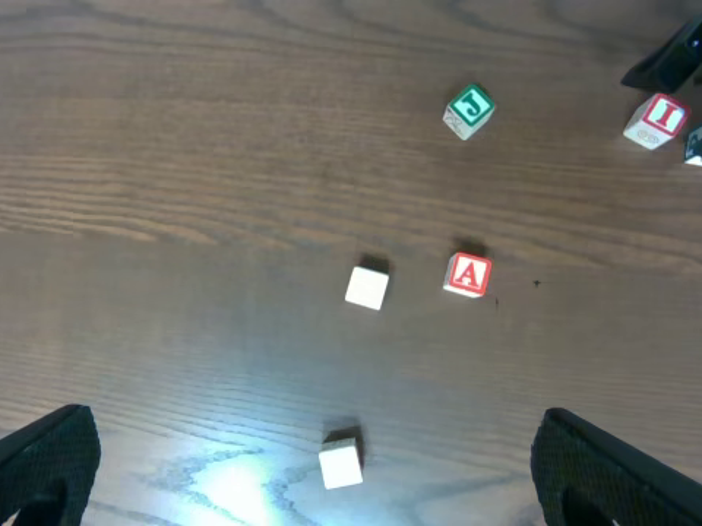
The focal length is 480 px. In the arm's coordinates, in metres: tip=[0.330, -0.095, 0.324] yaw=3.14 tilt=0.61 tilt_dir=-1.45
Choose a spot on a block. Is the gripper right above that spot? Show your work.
Block: at (471, 108)
Going straight down, the gripper lands at: (340, 355)
Offset right in the picture ≈ 0.114 m
Offset up in the picture ≈ 0.212 m
Picture right, in the arm's axes = (cos(yaw), sin(yaw)) = (cos(3.14), sin(3.14)) = (-1.000, 0.002)
Picture up, in the arm's axes = (-sin(yaw), cos(yaw)) = (-0.002, -1.000)
Move = offset right × picture right + offset up × picture up = 0.114 × (-1.000, 0.002) + 0.212 × (-0.002, -1.000) = (-0.114, -0.212) m
Goal = tip + move = (0.330, -0.095) + (-0.114, -0.212) = (0.216, -0.307) m
Distance to move = √((-0.114)² + (-0.212)²) = 0.241 m
Lined up (within 0.02 m)? 0.241 ≥ 0.02, so no
